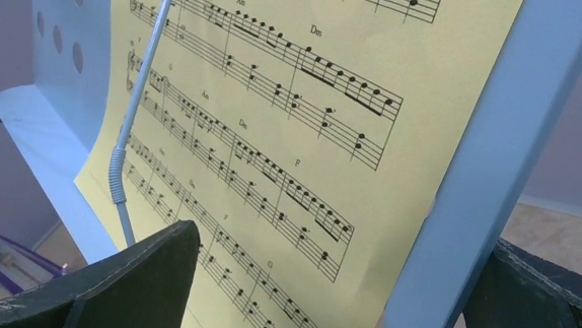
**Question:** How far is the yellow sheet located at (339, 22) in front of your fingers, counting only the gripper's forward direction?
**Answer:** ~1.6 inches

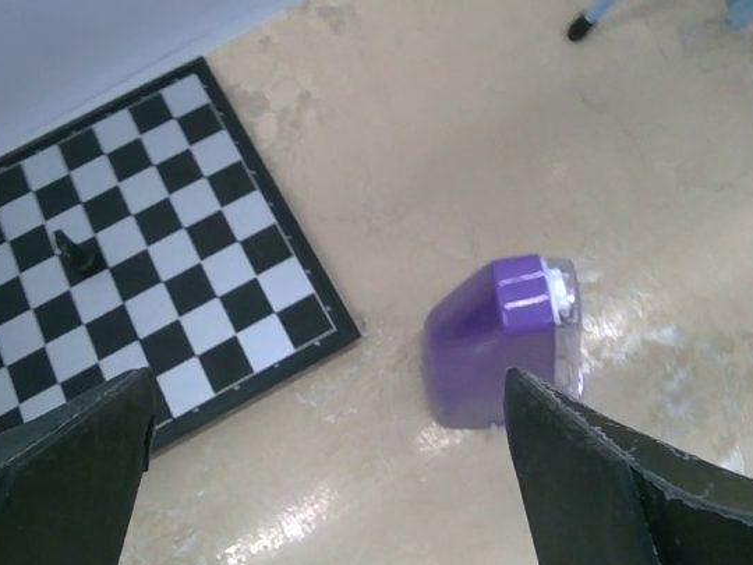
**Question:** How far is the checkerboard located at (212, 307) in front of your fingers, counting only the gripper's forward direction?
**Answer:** ~9.0 inches

